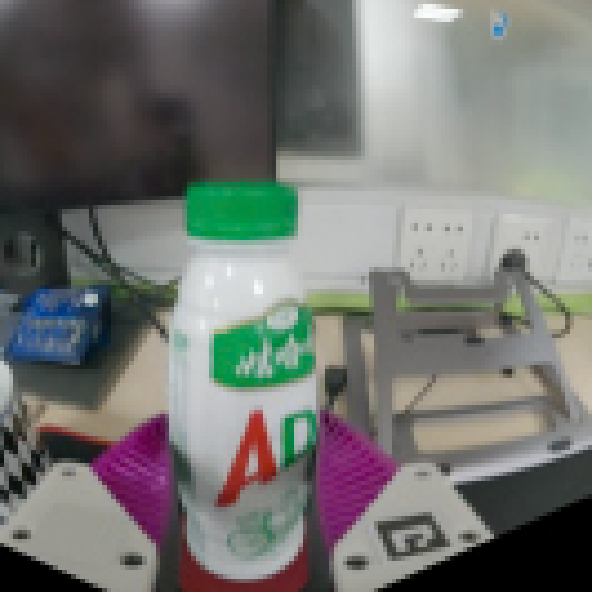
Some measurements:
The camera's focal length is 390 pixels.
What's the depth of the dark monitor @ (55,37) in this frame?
Looks like 22.9 centimeters.
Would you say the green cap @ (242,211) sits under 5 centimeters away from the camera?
No
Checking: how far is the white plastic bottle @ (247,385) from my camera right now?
10.3 centimeters or so.
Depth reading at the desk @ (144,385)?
Depth: 33.4 centimeters.
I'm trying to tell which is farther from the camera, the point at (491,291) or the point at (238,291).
The point at (491,291).
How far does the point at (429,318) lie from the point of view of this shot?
36.5 centimeters.
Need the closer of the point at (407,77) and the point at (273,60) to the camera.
The point at (273,60) is closer.
